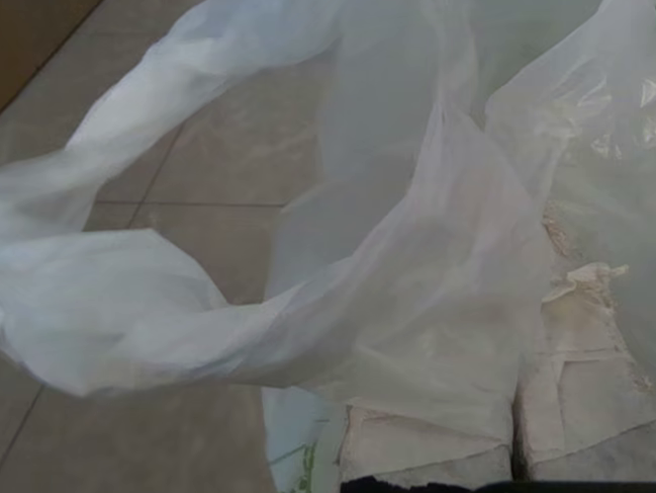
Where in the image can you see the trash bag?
(633, 126)

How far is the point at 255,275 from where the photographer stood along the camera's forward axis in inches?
41.24

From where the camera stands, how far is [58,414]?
3.030 feet

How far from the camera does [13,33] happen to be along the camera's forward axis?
147.7 centimetres

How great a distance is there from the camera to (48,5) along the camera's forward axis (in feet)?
5.213

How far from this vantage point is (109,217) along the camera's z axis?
3.912ft

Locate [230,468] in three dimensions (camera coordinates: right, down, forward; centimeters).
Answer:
(-11.4, 26.7, 83.5)

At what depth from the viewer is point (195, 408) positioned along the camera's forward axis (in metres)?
0.899

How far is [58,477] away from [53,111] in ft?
2.778

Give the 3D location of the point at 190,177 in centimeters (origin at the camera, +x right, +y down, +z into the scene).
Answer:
(-24.6, -12.7, 124.1)

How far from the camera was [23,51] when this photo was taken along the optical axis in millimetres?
1508

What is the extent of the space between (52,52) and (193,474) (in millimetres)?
1160

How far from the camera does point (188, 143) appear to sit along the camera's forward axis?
1.305 m
